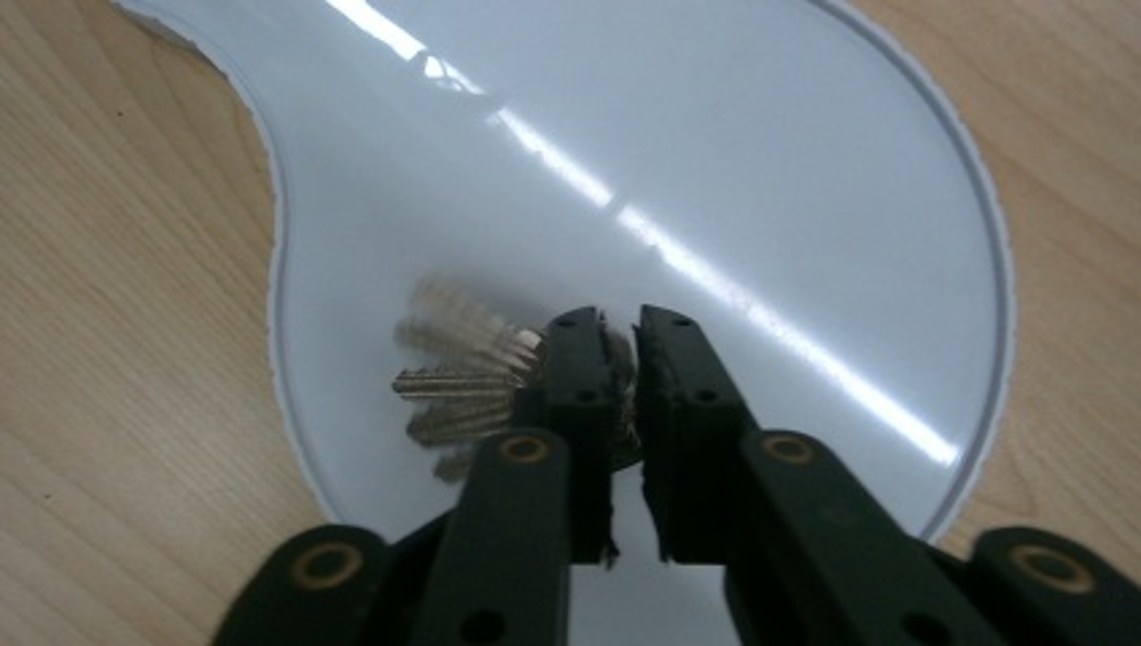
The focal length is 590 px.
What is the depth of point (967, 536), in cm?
14.6
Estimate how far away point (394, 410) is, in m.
0.138
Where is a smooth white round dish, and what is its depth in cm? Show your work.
Location: (698, 157)
Edges: (275, 270), (1010, 270)
Size in pixels = 1010 - 275 = 735 px
Actual size ≈ 16.8 cm
Distance = focal length × actual size / size in pixels = 590 × 16.8 / 735 = 13.5 cm
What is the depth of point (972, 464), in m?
0.133
